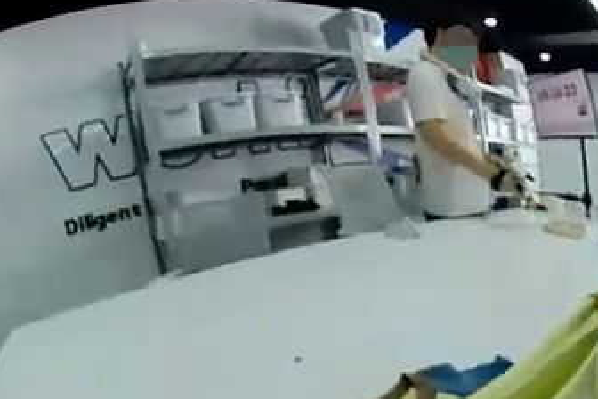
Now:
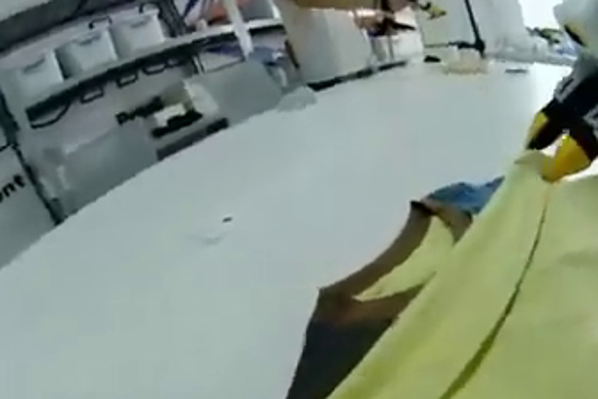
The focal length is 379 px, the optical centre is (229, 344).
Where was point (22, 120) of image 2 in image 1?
[154, 156]
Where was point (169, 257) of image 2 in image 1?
[243, 372]
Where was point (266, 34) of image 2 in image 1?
[396, 140]
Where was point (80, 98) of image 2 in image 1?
[213, 153]
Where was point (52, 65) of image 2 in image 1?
[194, 116]
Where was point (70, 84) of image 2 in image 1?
[206, 140]
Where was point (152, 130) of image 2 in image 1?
[270, 207]
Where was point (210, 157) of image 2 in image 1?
[308, 273]
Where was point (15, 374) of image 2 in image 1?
out of view
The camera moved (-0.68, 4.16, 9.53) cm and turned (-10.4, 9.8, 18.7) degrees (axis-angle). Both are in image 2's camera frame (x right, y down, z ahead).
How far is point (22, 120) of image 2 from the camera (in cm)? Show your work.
Match in image 1: (154, 156)
Lens distortion: too large to triangulate
Depth by eye ≈ 137.4 cm
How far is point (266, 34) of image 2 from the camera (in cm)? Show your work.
Match in image 1: (396, 140)
Lens distortion: too large to triangulate
Depth by eye ≈ 247.0 cm
